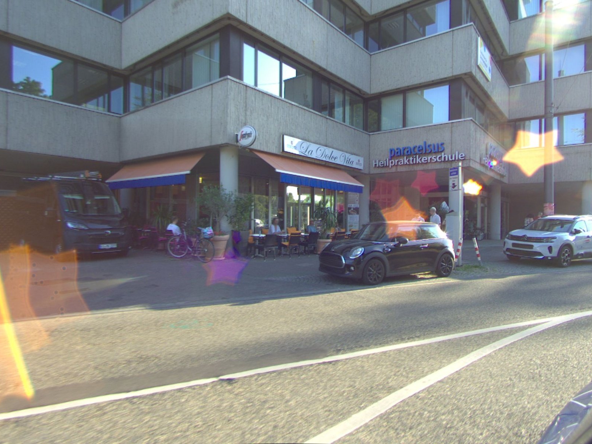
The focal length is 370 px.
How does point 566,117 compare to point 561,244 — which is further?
point 566,117

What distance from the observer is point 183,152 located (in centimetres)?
1294

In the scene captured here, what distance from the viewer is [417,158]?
1715 centimetres

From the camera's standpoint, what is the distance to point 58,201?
38.5 ft

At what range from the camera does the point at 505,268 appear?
439 inches

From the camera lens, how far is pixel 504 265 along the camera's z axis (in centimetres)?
1179

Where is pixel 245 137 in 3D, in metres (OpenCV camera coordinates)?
(-1.54, -2.48, 11.16)

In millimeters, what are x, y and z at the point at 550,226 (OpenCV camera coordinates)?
(8836, 151, 12977)

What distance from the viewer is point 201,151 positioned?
12324 millimetres

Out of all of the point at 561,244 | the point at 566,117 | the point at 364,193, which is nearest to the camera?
the point at 561,244

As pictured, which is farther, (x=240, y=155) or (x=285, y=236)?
(x=240, y=155)

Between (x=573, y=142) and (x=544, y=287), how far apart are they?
1774 cm

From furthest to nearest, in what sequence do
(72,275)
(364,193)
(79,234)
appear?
1. (364,193)
2. (79,234)
3. (72,275)

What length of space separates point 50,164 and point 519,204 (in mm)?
38509

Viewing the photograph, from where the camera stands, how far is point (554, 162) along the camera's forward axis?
17863 mm

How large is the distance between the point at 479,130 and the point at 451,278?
9.86 m

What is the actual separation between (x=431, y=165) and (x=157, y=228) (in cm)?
1214

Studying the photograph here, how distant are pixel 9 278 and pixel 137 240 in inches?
226

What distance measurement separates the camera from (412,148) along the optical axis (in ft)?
56.6

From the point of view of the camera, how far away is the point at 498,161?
63.7ft

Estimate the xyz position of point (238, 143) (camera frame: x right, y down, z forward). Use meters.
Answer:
(-1.85, -2.41, 11.62)

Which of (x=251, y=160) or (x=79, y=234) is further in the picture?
(x=251, y=160)

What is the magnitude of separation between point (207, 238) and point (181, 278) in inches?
97.1
